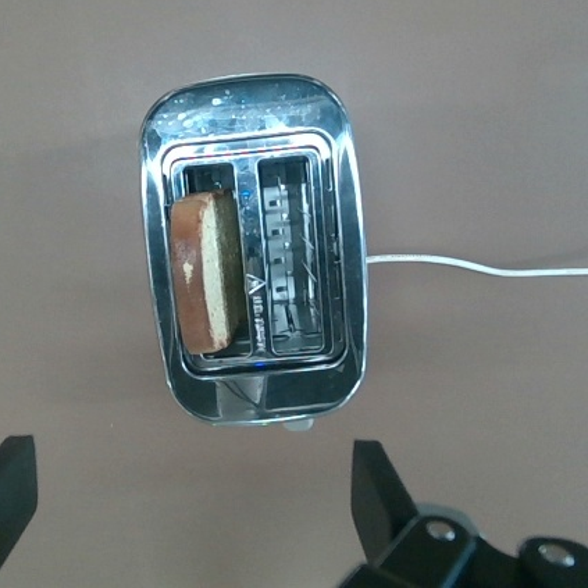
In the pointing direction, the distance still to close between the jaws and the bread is 183 millimeters.
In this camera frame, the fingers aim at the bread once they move up.
